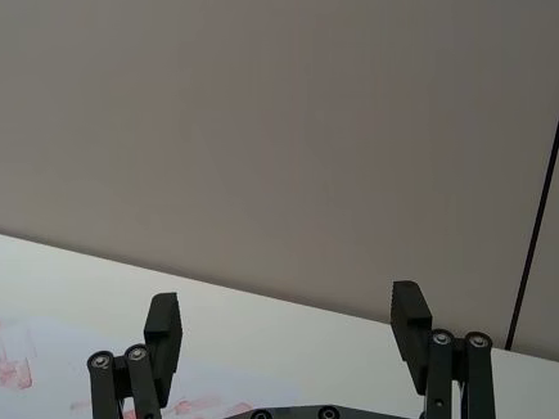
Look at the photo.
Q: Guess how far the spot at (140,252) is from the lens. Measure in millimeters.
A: Approximately 554 mm.
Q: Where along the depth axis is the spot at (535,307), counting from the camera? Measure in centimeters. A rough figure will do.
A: Approximately 43 cm.
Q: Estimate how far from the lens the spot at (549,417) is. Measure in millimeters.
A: Approximately 387 mm.
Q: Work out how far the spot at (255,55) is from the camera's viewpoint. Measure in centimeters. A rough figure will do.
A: Approximately 41 cm.
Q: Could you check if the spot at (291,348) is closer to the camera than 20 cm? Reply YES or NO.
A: NO.
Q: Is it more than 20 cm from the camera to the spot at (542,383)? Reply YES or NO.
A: YES.
